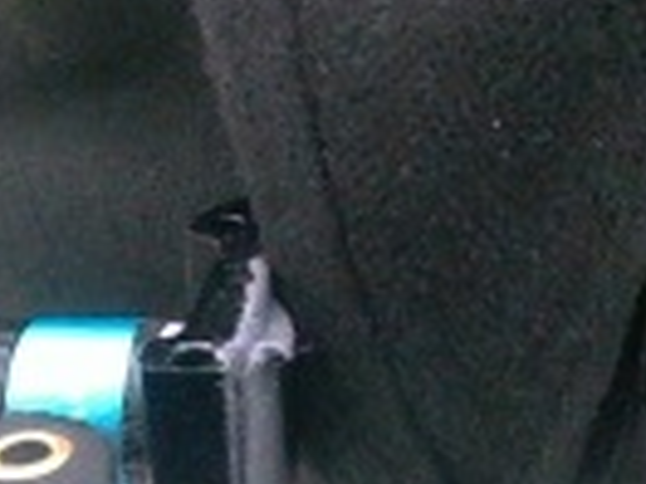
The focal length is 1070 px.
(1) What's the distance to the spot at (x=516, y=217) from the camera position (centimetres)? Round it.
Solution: around 9 cm
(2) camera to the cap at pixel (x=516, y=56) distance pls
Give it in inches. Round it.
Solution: around 3 in
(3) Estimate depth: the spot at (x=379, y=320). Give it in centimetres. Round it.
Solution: around 9 cm
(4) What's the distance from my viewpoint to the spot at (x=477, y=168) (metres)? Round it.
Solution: around 0.09 m
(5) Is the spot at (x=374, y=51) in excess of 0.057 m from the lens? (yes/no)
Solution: yes
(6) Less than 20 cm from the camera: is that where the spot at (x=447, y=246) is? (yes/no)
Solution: yes
